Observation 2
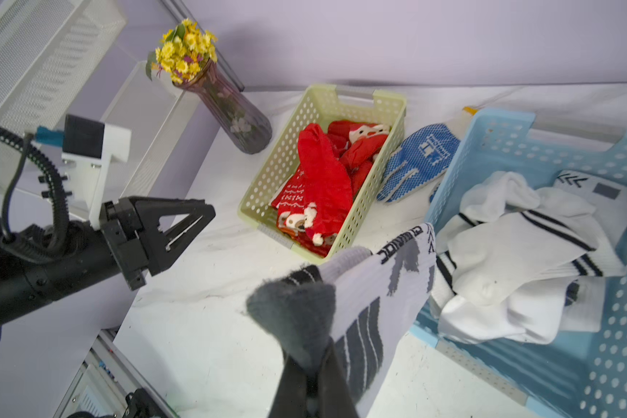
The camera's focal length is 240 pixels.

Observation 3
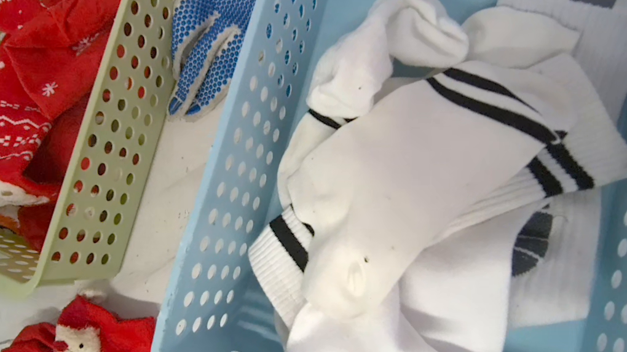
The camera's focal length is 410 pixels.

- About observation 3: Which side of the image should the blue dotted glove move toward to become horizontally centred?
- right
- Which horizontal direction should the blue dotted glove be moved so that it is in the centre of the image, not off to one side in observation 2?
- left
